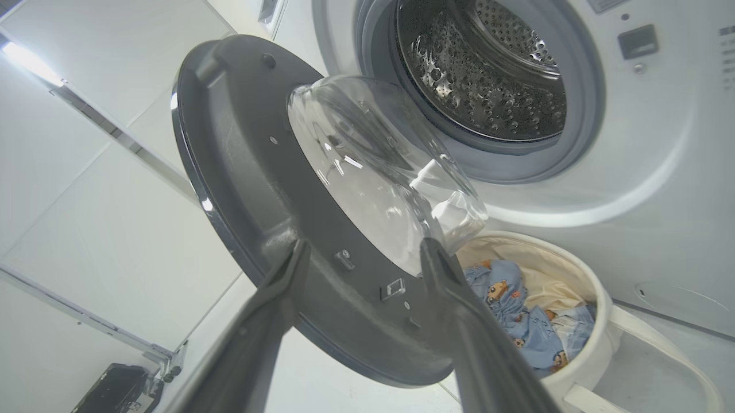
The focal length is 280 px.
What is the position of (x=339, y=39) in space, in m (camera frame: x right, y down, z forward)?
(-0.037, -0.246, 0.411)

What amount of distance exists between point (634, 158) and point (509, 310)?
12.64 inches

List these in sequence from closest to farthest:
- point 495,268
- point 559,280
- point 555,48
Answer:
point 555,48, point 559,280, point 495,268

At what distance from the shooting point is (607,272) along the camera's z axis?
0.378 metres

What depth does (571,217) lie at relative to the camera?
36.9 cm

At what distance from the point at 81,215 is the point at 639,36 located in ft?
4.472

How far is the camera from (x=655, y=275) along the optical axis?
0.321 m

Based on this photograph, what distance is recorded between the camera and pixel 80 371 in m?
0.939

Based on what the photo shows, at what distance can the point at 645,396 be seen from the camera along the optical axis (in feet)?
1.304

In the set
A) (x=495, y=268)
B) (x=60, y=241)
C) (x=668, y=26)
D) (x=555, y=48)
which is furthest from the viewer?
(x=60, y=241)

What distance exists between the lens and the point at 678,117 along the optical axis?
19.2 centimetres

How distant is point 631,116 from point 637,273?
231 mm

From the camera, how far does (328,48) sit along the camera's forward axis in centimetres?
43.8

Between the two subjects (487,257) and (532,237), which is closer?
(532,237)

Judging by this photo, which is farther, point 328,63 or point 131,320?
point 131,320

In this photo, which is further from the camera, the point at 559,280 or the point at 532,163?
the point at 559,280

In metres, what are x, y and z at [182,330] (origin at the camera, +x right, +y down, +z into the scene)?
(-0.698, 0.475, 1.060)

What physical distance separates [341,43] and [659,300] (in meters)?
0.560

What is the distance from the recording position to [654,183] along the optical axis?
0.803 feet

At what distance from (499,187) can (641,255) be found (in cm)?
18.5

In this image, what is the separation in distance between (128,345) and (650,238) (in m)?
1.441

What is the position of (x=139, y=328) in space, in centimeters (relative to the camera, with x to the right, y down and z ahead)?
(-82.3, 44.8, 100.4)

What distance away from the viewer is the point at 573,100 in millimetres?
255
